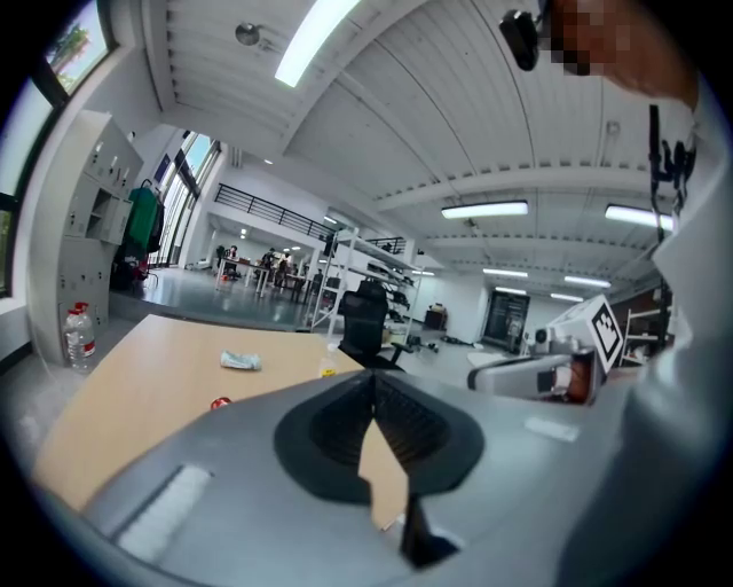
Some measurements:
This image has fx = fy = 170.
### Estimate the camera's range to the spot @ (239, 360). Use cm.
47 cm

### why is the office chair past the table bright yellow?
It isn't yellow, the office chair is black.

### Could you figure out which of the surface at (308, 146) and the surface at (285, 336) is farther away?
The surface at (308, 146)

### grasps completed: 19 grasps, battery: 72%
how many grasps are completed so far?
19 grasps

### Which of the surface at (495, 328) and the surface at (377, 306) is at the greater distance from the camera?
The surface at (495, 328)

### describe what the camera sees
A fisheye view over a dark-fingered gripper and a light wood table with a few small items, in a large white workshop with lockers, an office chair, shelving and ceiling lights.

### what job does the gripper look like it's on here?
It looks like it's being used to handle small items on a wooden-topped table.

